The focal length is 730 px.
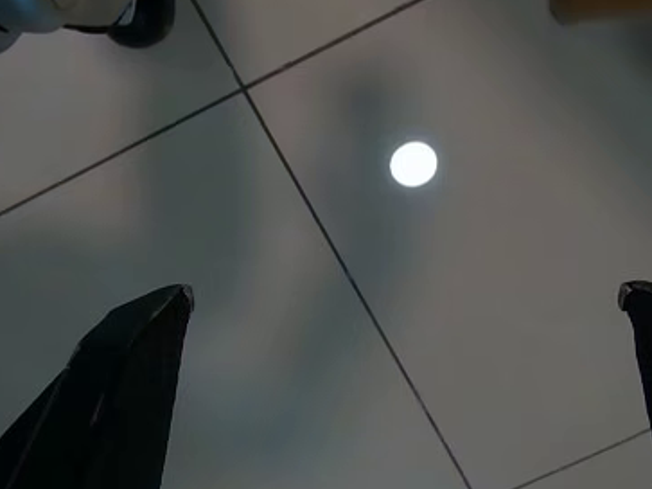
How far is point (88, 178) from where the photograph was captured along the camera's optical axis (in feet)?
2.132

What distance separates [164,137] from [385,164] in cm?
20.4

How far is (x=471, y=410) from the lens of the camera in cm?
84.9

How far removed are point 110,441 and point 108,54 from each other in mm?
570

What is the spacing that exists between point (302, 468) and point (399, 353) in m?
0.184

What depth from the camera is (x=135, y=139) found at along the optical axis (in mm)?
638

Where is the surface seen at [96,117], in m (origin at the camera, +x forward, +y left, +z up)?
(0.622, 0.196, 0.109)

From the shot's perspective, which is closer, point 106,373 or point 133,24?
point 106,373

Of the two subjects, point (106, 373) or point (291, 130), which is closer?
point (106, 373)

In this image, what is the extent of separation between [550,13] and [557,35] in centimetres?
2.3

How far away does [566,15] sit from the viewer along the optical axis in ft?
1.981

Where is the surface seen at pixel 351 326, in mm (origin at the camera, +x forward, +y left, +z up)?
(770, -27, -85)

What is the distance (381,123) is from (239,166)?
136 mm

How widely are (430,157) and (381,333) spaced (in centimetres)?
20.2

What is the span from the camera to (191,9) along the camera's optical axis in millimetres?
594

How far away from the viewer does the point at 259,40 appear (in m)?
0.611

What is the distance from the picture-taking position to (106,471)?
0.077 meters

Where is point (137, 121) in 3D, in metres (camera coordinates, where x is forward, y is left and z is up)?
(0.630, 0.163, 0.107)

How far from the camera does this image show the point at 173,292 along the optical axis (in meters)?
0.108

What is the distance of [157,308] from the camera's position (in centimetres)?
10.0
